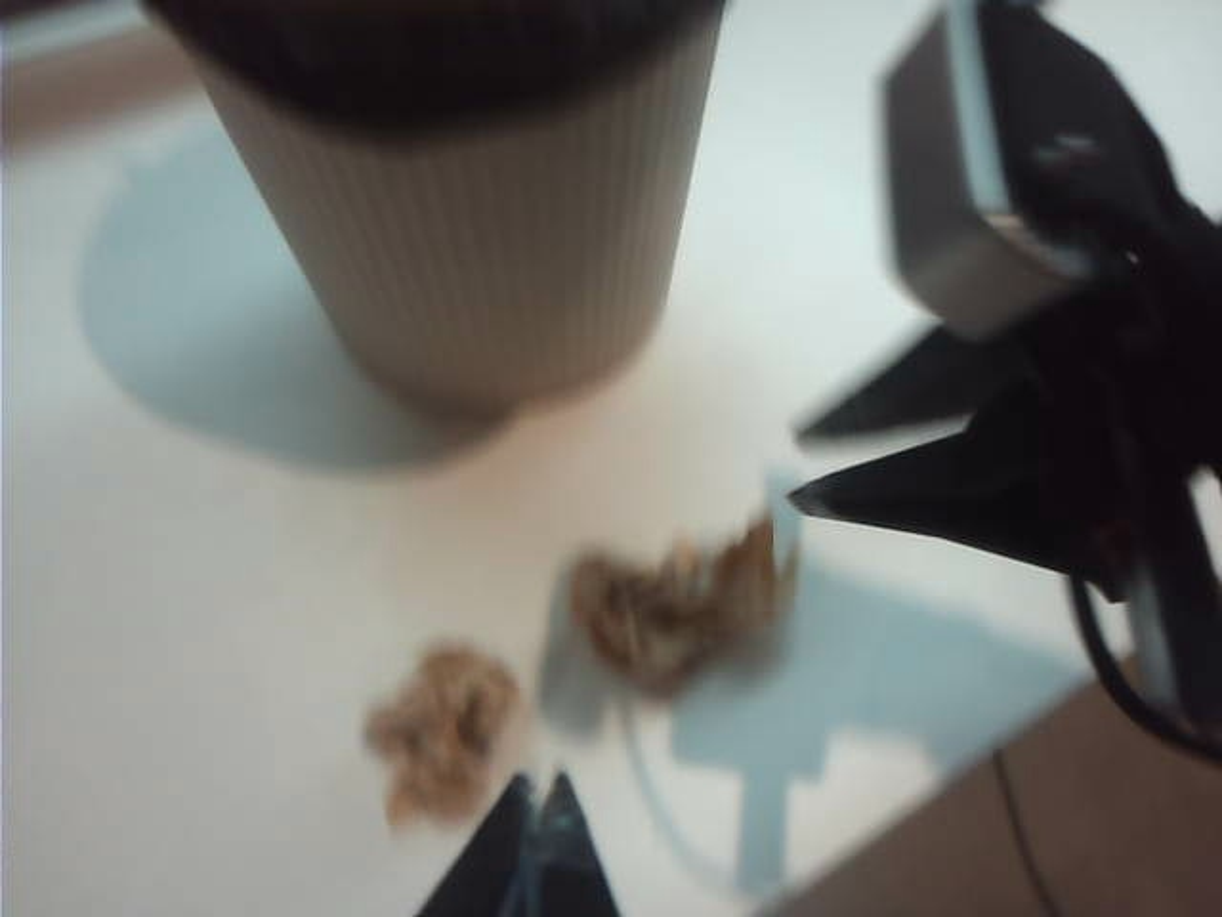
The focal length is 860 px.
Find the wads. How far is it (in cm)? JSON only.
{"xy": [443, 723], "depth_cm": 33.5}
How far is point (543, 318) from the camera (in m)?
0.380
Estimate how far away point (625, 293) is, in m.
0.399
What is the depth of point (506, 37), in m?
0.233
